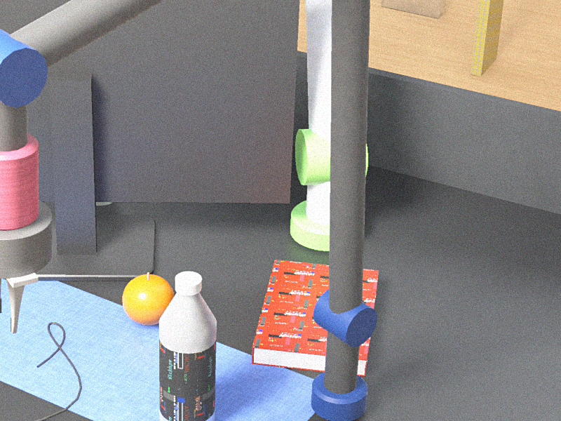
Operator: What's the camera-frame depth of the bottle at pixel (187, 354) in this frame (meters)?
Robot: 1.6
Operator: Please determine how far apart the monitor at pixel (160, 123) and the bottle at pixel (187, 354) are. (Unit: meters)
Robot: 0.4
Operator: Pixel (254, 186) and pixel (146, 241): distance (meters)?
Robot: 0.2
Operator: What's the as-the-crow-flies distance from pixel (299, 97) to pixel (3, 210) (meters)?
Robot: 1.1
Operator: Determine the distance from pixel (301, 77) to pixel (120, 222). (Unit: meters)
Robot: 0.4
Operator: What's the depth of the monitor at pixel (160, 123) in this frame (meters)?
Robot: 1.9
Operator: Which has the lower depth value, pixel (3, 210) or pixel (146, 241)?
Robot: pixel (3, 210)
